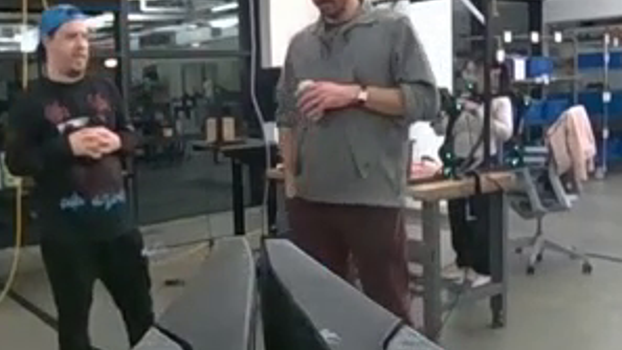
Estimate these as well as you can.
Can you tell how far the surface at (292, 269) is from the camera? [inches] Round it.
About 4 inches.
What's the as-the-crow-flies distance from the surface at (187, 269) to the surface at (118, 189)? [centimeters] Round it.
About 262 centimeters.
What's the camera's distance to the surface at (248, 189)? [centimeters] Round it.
About 519 centimeters.
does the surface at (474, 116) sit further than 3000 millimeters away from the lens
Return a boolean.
True
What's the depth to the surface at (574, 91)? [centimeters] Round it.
About 637 centimeters.
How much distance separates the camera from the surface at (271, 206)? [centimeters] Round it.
About 459 centimeters.
